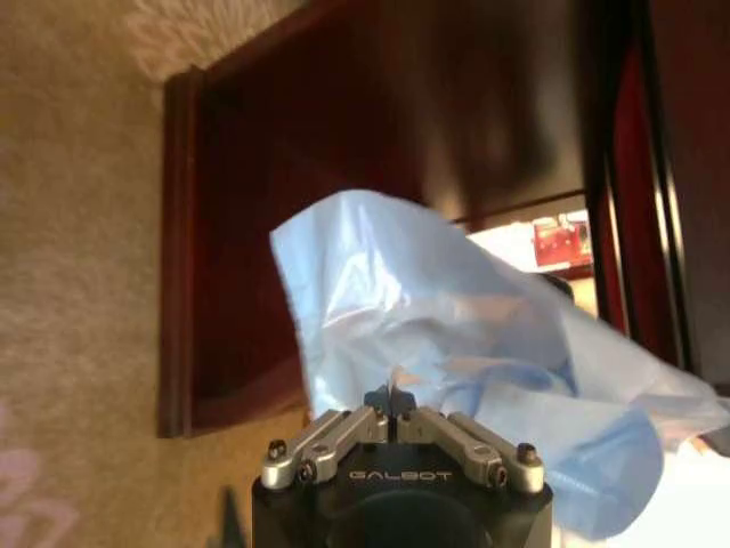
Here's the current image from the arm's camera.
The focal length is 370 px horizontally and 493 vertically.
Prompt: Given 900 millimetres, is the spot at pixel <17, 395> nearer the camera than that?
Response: yes

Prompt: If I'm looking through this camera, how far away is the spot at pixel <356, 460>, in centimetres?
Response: It's 14 centimetres away.

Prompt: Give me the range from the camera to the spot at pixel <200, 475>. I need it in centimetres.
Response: About 62 centimetres from the camera.

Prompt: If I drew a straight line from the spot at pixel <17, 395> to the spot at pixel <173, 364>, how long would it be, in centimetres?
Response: Roughly 17 centimetres in a straight line.

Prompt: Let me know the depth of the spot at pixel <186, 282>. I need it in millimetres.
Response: Close to 559 millimetres.

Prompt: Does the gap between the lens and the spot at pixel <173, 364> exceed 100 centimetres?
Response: no

